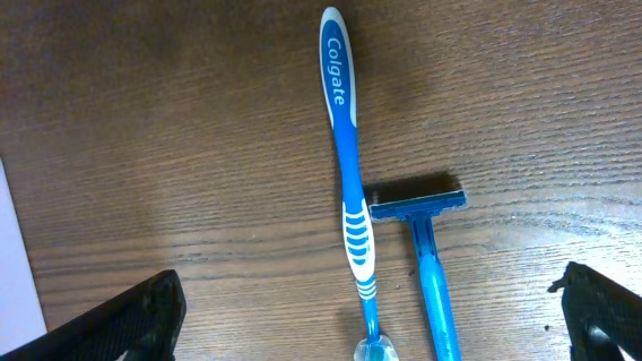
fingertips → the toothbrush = 8.7 centimeters
